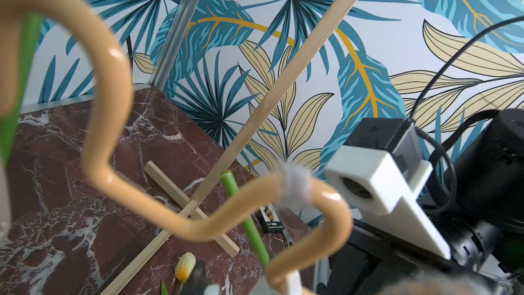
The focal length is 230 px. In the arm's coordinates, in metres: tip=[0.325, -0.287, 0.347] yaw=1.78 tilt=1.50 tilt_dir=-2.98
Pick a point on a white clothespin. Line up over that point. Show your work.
White clothespin: pixel (289, 292)
Where the gripper would land: below the image
Offset right in the image ≈ 0.005 m
Offset up in the image ≈ -0.017 m (measured parallel to the ground, though from here the point appears above the landing spot)
Image right, in the arm's axes = (cos(yaw), sin(yaw)) = (cos(1.78), sin(1.78)) = (-0.208, 0.978)
Image up, in the arm's axes = (-sin(yaw), cos(yaw)) = (-0.978, -0.208)
Move = offset right * image right + offset up * image up = 0.005 * (-0.208, 0.978) + (-0.017) * (-0.978, -0.208) = (0.016, 0.008) m
Goal = tip + move = (0.325, -0.287) + (0.016, 0.008) = (0.341, -0.279) m
Distance to move = sqrt(0.016^2 + 0.008^2) = 0.018 m
Already lined up (within 0.02 m)? 0.018 < 0.02, so yes
